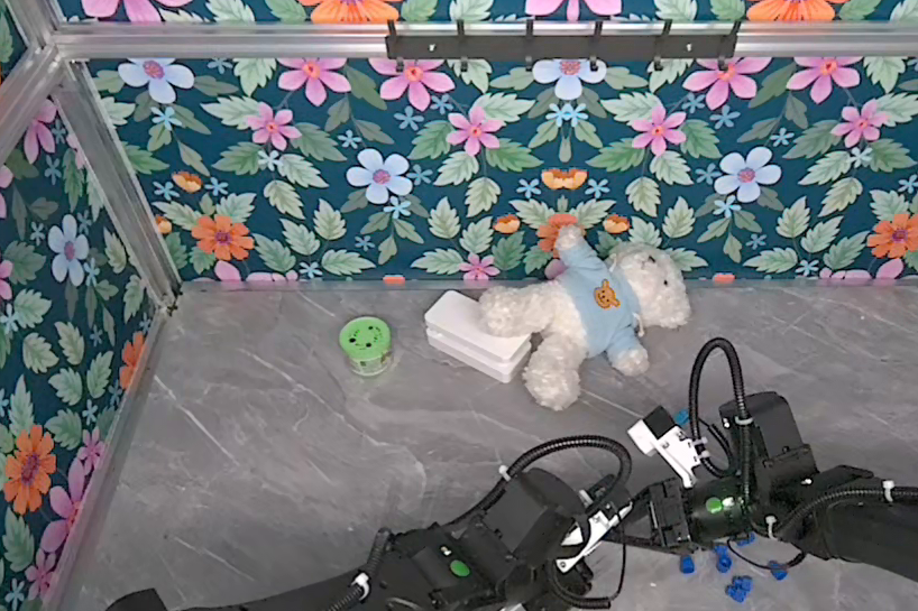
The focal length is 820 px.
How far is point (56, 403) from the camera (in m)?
1.02
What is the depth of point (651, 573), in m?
0.94
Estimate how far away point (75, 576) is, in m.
0.99
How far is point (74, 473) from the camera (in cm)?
104.2
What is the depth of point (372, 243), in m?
1.21
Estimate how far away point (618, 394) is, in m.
1.11
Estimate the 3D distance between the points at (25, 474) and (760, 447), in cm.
81.4
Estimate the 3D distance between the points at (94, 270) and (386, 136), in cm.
42.7
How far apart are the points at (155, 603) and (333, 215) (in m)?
0.78
